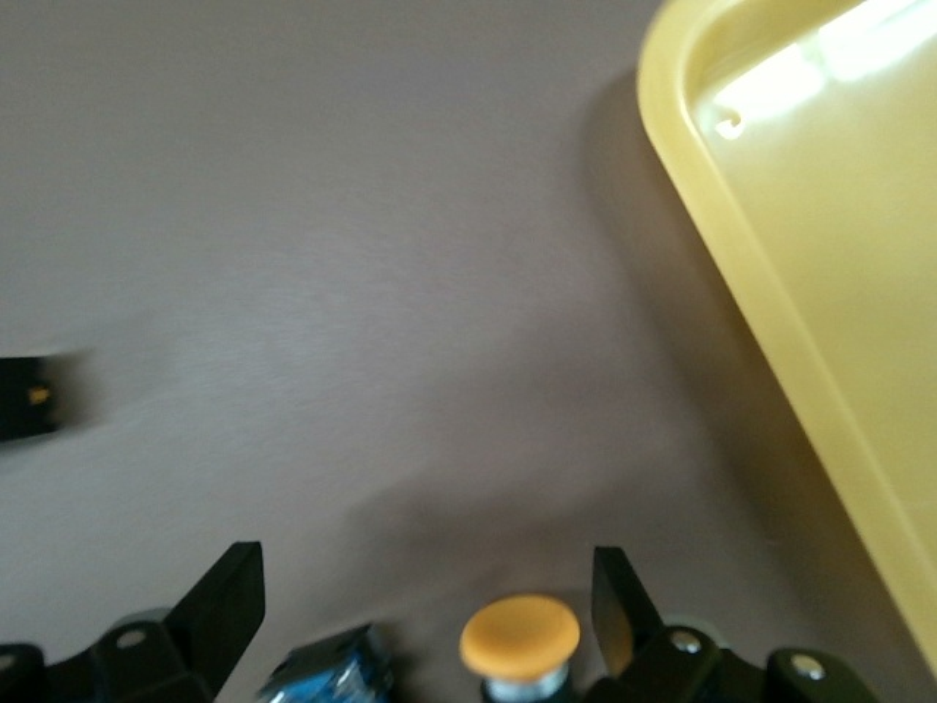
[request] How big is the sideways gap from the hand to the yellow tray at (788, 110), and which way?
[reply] right by 12.0 centimeters
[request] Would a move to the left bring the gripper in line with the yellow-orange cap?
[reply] no
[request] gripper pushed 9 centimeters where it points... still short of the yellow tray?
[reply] no
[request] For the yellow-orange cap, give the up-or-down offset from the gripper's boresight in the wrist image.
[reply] down by 3.3 centimeters
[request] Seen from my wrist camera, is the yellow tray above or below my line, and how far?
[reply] up by 13.9 centimeters
